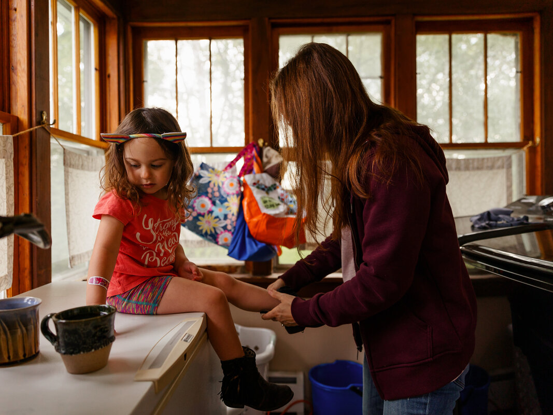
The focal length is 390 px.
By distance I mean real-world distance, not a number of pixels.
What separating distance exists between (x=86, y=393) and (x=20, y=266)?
1.13m

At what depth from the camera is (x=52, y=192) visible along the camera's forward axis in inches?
68.0

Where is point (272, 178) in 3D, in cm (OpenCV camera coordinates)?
(-2, -16, 215)

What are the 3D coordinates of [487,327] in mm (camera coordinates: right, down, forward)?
(684, 386, 1277)

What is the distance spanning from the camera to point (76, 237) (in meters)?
1.83

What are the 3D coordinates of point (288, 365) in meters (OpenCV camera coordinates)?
(0.07, 0.92, 2.28)

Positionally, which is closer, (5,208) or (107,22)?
(5,208)

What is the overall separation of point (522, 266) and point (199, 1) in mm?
2152

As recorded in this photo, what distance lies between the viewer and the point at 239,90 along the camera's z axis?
7.90 feet

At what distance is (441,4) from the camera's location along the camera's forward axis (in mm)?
2276

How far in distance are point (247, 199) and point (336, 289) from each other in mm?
1242

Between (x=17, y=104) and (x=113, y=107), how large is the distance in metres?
0.85

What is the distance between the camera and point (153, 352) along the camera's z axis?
2.51 ft

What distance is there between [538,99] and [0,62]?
2.73 meters

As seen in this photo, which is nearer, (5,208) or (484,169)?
(5,208)

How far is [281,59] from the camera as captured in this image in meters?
2.40

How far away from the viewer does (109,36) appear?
2.29m

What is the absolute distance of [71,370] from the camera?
669 millimetres

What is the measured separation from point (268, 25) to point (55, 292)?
183cm

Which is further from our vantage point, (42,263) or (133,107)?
(133,107)

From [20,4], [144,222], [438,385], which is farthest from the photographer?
[20,4]

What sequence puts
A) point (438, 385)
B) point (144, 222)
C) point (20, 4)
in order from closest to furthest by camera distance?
1. point (438, 385)
2. point (144, 222)
3. point (20, 4)

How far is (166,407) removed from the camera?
2.30 feet
